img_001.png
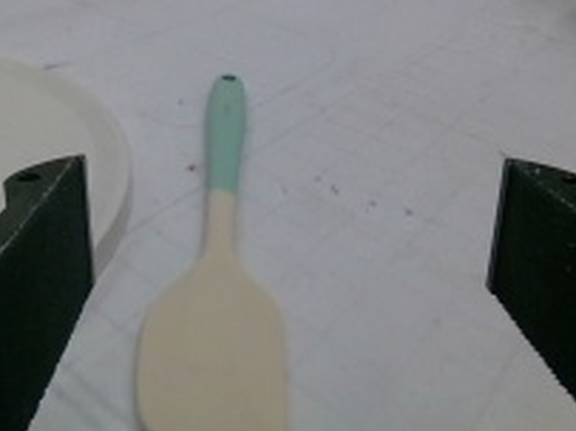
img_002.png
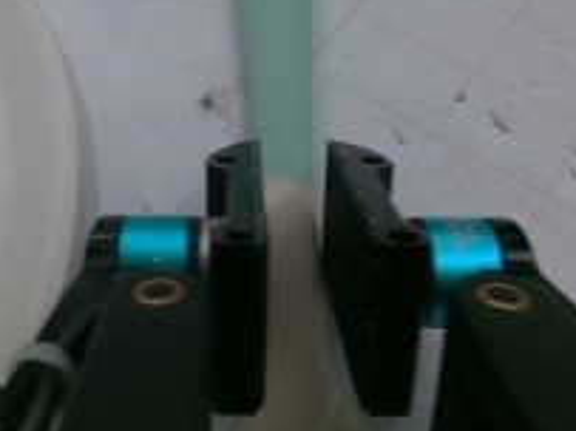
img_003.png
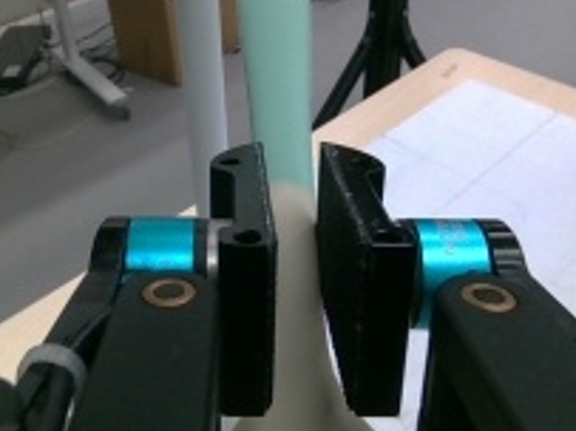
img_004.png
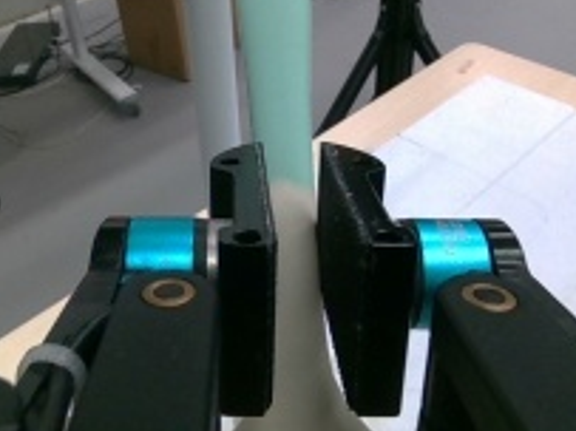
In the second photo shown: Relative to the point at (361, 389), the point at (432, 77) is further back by 5.2 cm.
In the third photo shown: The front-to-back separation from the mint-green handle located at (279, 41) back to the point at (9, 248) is 142.1 cm.
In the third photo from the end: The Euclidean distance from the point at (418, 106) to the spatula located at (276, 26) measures 3.4 cm.
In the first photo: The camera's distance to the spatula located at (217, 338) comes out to 18.3 cm.
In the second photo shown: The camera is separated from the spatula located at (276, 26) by 12.9 cm.
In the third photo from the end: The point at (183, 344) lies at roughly 5.9 cm from the camera.
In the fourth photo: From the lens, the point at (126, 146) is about 183.6 cm away.
